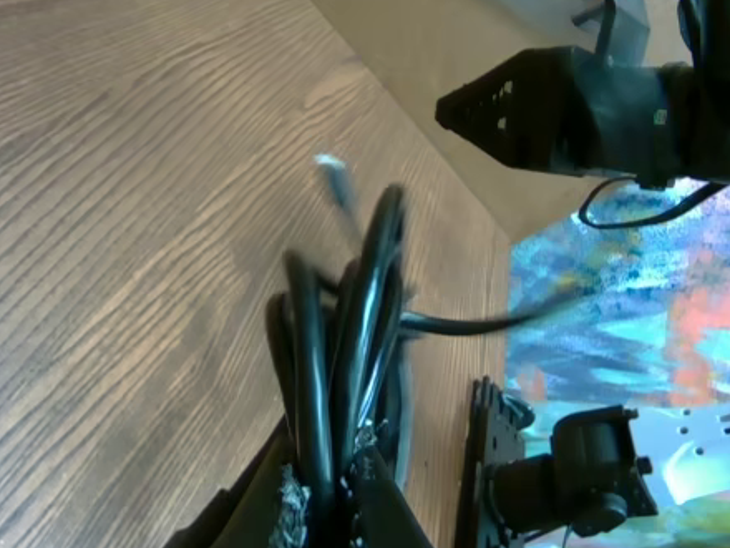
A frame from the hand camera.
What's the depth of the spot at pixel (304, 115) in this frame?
About 65.1 centimetres.
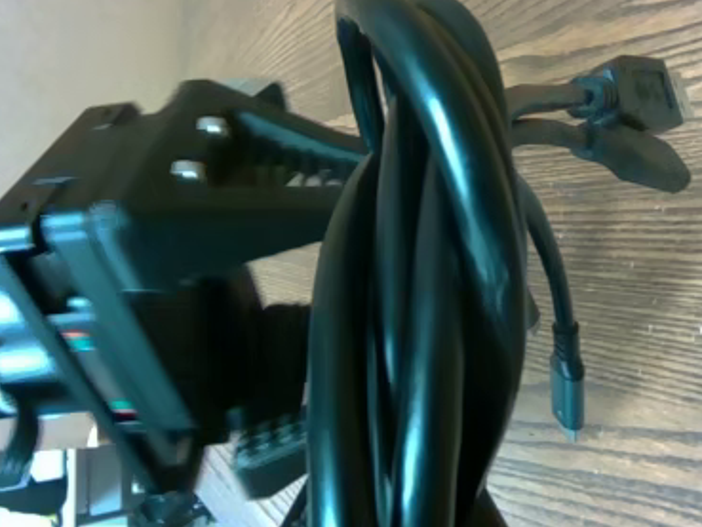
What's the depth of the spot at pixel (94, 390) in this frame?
About 15.7 centimetres.
